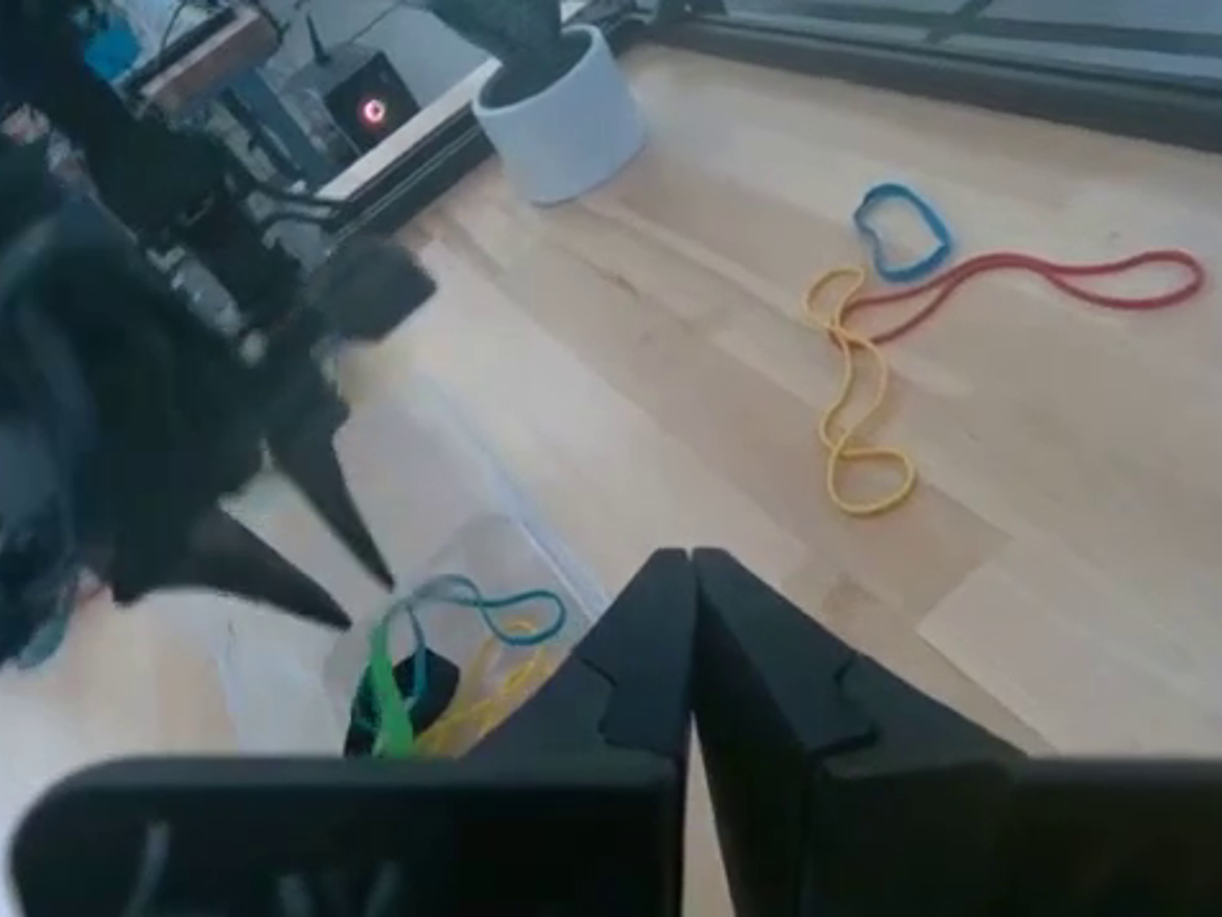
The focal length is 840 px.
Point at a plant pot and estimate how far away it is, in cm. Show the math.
Location: (570, 131)
Endpoints: (497, 153), (625, 84)
Span in pixels = √((625 − 497)² + (153 − 84)²) = 145 px
Physical span ≈ 9.8 cm
Depth = focal length × physical span / span in pixels = 840 × 9.8 / 145 = 56.8 cm
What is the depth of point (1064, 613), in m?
0.257
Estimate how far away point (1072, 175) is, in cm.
37.5
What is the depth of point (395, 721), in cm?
31.7
